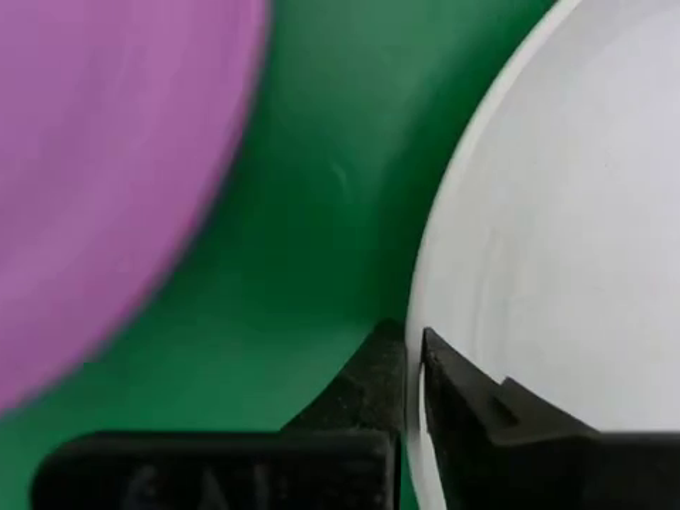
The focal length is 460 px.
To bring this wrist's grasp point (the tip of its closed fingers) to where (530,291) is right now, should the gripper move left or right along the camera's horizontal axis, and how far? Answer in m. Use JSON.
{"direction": "right", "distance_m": 0.037}

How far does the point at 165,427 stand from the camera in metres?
0.130

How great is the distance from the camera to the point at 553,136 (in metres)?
0.115

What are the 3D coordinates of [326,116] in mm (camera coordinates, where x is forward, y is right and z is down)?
(114, -3, -34)

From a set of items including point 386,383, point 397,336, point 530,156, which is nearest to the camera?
point 386,383

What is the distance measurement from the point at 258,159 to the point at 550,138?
7.4cm

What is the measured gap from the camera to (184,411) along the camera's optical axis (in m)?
0.129

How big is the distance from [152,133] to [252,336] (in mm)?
57

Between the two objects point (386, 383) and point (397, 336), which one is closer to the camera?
point (386, 383)

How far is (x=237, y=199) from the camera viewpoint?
4.63 inches

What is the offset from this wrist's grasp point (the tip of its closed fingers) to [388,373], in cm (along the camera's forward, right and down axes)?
(-3.2, -0.7, 0.0)

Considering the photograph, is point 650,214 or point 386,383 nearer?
point 386,383

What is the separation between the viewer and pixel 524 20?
4.38 inches

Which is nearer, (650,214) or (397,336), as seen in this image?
(397,336)

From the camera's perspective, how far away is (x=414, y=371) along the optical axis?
0.090 m

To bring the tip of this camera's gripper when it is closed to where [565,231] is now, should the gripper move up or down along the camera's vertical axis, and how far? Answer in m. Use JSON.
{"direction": "up", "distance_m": 0.026}

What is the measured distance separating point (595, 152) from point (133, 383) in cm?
13.9

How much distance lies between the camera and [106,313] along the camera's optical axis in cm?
11.7

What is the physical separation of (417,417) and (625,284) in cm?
7.7

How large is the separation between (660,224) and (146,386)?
0.150m

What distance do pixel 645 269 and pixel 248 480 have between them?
131mm

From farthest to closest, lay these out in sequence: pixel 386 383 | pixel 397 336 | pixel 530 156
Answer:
1. pixel 530 156
2. pixel 397 336
3. pixel 386 383

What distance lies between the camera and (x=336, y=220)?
11.9 centimetres

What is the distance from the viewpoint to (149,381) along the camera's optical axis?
12.7cm

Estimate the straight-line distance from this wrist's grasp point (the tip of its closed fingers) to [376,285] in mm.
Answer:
19

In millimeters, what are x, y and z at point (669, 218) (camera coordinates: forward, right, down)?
(125, 93, -10)

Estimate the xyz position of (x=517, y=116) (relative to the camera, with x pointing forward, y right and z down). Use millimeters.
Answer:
(112, 44, -34)
